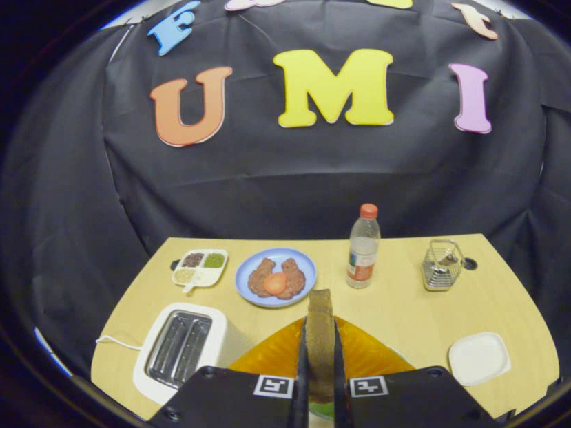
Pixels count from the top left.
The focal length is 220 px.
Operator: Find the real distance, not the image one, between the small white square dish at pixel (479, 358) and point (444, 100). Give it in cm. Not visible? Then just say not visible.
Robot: about 83 cm
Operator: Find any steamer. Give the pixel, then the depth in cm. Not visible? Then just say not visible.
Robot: not visible
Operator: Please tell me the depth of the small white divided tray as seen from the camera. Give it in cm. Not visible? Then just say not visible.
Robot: about 56 cm
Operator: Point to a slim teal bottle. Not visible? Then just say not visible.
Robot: not visible
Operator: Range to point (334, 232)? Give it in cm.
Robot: about 79 cm
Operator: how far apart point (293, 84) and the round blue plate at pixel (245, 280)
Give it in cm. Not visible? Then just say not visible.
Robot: about 65 cm
